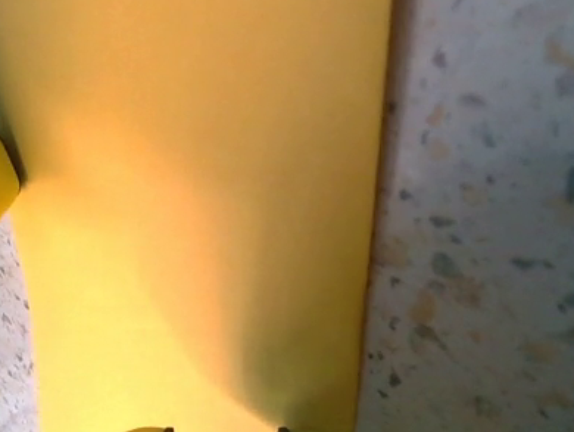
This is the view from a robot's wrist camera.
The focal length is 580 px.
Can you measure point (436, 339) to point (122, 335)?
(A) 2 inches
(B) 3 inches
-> B
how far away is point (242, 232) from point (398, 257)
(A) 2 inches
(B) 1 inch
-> B
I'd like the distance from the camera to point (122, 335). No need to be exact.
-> 5 inches
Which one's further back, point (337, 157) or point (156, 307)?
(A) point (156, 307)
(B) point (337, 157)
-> A
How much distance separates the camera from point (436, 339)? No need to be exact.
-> 3 inches
